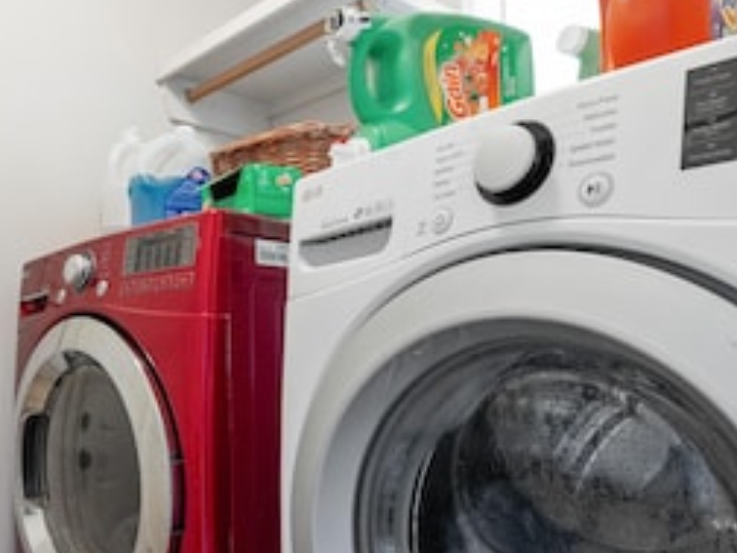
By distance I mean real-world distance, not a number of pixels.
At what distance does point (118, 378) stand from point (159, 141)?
0.72 m

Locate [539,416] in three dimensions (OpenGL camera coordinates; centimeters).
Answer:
(15, -14, -74)

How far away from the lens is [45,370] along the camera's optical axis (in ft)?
3.97

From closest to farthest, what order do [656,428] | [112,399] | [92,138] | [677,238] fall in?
[677,238], [656,428], [112,399], [92,138]

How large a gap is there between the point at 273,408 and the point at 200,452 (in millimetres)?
129

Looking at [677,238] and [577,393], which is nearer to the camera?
[677,238]

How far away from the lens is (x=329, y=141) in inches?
55.2

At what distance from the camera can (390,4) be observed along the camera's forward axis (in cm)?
161

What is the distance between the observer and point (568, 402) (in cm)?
72

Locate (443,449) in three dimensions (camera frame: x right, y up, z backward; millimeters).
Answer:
(69, -179, -773)

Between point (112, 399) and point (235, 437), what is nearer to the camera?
point (235, 437)

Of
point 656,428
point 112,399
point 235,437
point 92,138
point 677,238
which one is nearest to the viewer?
point 677,238

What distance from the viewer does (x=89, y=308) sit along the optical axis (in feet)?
3.69

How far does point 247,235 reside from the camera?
1.00 metres

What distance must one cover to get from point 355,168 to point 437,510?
356 millimetres

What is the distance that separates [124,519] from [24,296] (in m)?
0.51

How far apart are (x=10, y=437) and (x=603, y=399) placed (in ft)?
3.75

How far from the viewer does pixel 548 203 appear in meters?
0.62

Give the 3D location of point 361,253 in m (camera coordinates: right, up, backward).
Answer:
(-0.01, 0.02, -0.74)

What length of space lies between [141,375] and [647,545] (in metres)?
0.64

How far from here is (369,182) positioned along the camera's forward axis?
746mm

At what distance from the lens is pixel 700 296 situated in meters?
0.54

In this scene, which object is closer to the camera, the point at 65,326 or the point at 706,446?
the point at 706,446
